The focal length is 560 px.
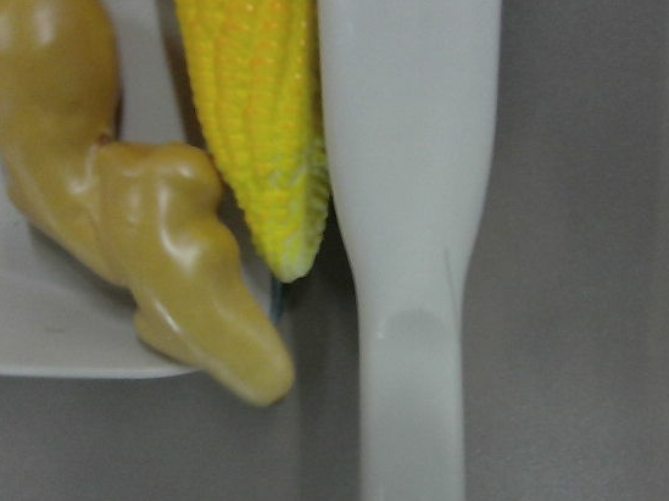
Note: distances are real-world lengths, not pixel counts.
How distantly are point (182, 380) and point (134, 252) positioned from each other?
0.066 m

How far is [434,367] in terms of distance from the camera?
0.375 feet

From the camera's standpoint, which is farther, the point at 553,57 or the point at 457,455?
the point at 553,57

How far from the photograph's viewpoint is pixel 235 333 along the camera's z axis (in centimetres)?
15.6

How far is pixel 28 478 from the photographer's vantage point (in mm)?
212

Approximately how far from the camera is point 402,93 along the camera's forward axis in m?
0.108

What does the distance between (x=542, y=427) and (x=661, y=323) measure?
5.3 centimetres

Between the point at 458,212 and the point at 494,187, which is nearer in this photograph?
the point at 458,212

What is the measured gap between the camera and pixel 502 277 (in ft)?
0.599

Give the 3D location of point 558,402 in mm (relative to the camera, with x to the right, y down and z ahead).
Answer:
(77, 53, 193)

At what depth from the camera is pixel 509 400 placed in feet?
0.636

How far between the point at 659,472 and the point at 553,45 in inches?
5.98

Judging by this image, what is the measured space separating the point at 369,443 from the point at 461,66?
78 millimetres

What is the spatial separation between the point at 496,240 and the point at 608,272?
3.8 cm

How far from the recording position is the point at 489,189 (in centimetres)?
17.5

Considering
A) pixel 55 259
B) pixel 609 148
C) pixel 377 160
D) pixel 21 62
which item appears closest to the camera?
pixel 377 160

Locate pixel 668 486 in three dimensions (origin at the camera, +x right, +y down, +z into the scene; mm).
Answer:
(119, 85, 197)

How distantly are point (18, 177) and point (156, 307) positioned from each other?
5.3cm

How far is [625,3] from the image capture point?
0.160 metres

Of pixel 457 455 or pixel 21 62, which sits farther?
pixel 21 62

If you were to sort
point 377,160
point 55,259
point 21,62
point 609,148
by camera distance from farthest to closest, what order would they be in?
point 55,259 > point 609,148 > point 21,62 > point 377,160

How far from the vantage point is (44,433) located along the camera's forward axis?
0.681ft

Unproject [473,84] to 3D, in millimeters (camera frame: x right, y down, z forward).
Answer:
(27, -33, 109)
